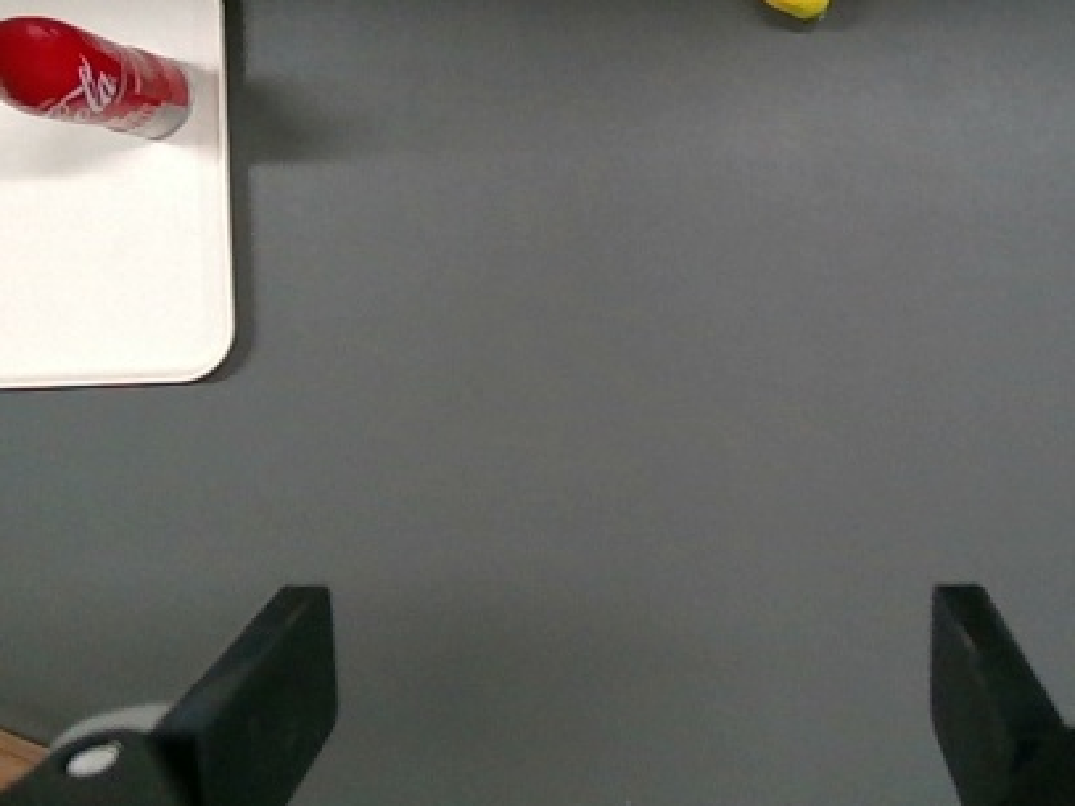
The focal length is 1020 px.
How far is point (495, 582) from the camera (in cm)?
64.1
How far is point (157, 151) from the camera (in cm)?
64.0
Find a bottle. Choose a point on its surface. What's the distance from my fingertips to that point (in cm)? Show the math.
Where the fingertips would meet: at (622, 604), depth ~ 15.5 cm
Bottle: at (54, 70), depth ~ 51.6 cm
Ahead = object depth - fingertip depth = 51.6 - 15.5 = 36.1 cm
Right of the fingertips ~ -31.4 cm
Down from the fingertips ~ -14.8 cm
Straight-line distance = sqrt(ahead**2 + right**2 + down**2) = sqrt(36.1**2 + (-31.4)**2 + (-14.8)**2) = 50.1 cm
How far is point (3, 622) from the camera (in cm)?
64.1
